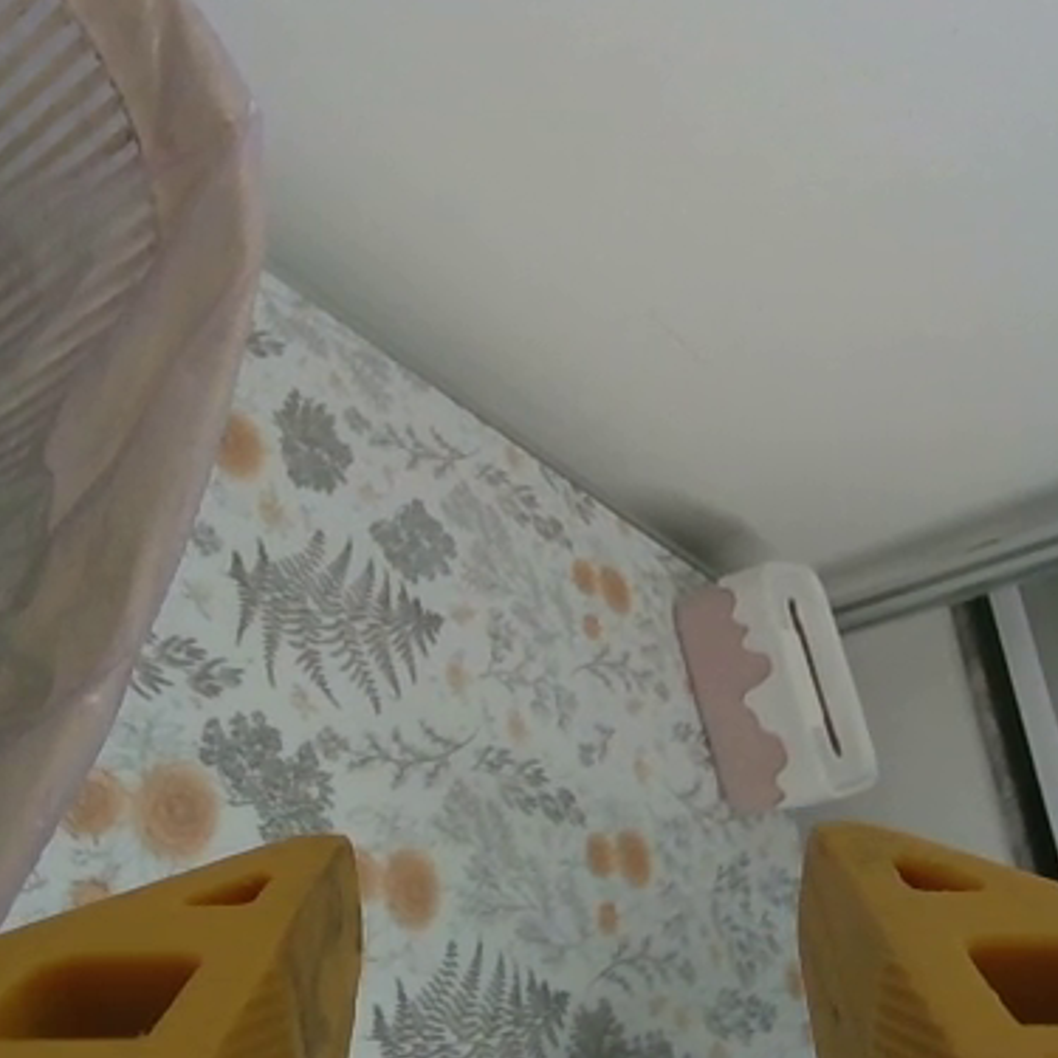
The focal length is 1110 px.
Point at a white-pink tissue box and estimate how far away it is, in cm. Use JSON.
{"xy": [774, 684], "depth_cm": 85.1}
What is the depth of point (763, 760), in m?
0.85
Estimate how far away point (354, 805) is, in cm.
56.4
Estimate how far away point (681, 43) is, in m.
0.60
